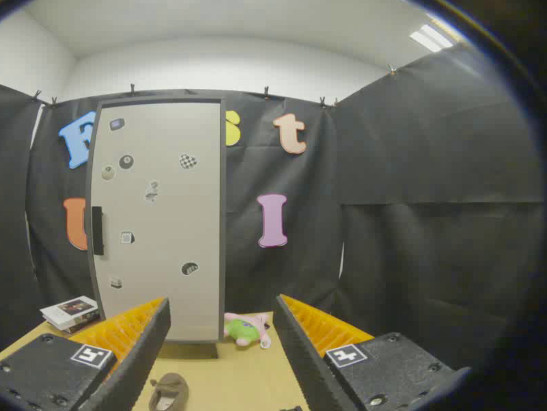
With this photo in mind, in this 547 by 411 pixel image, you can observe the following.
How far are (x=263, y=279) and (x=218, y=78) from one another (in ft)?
5.023

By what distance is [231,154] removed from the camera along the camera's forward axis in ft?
3.996

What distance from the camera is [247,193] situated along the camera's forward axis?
4.068 ft

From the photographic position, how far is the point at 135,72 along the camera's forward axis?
3.478 feet

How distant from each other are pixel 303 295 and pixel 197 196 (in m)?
1.138

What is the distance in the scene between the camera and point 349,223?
55.16 inches

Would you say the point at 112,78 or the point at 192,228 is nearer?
the point at 192,228

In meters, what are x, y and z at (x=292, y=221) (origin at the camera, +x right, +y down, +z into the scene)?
(0.117, 0.106, 1.323)

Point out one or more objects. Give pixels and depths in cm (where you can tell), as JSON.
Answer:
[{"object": "brown shoe", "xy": [169, 396]}, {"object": "shoe cabinet", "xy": [156, 221], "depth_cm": 50.6}, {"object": "tan tabletop", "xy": [245, 396]}, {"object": "plush toy", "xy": [246, 328], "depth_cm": 78.5}]

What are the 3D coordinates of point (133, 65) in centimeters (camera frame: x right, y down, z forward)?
(-92.7, -124.9, 105.4)

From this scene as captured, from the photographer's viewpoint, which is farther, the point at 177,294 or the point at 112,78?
the point at 112,78

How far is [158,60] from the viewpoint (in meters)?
1.115

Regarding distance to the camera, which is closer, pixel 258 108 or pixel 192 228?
pixel 192 228

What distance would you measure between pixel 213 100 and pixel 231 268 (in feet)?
3.279

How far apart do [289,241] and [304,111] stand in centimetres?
98.4

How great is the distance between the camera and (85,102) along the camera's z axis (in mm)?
872

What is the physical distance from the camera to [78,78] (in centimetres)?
88.8

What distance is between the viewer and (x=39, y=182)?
2.399 feet
